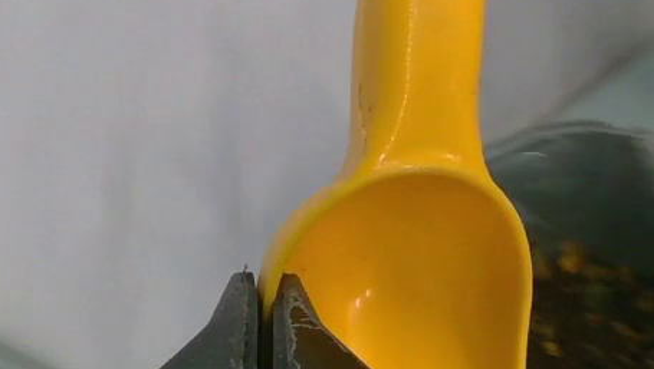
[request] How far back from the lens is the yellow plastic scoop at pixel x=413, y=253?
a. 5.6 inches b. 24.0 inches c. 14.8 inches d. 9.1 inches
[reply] a
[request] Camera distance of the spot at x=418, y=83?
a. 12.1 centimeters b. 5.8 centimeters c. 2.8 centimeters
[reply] a
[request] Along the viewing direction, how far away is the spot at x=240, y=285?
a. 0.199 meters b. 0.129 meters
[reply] b
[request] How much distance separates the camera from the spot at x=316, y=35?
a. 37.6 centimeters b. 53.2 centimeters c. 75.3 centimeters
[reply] b
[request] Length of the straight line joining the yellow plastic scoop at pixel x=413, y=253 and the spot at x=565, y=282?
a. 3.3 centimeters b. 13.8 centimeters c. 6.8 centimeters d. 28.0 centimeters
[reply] d
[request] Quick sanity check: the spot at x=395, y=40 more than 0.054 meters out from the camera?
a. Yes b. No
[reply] a
